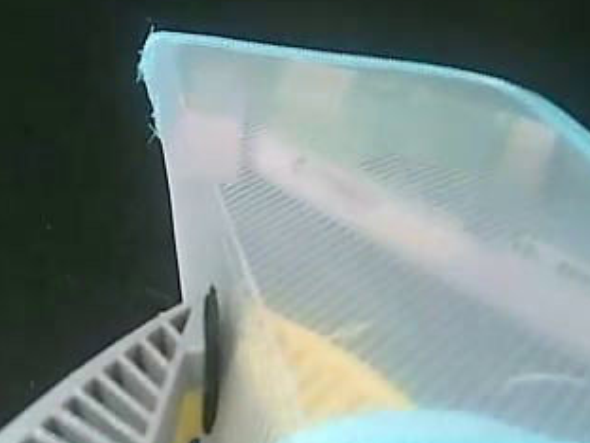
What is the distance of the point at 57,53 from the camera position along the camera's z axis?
35.5cm

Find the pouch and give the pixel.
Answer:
[517, 273]

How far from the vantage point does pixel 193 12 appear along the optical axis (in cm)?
35.6

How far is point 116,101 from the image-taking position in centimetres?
35.0

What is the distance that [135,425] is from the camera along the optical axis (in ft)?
0.364

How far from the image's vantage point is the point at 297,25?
35.2 centimetres

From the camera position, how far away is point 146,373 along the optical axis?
0.409 feet

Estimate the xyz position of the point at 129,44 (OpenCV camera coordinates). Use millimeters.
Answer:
(-68, -73, 355)

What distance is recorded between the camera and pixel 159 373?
0.123 metres

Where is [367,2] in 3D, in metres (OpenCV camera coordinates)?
(0.030, -0.090, 0.352)

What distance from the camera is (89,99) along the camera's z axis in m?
0.350
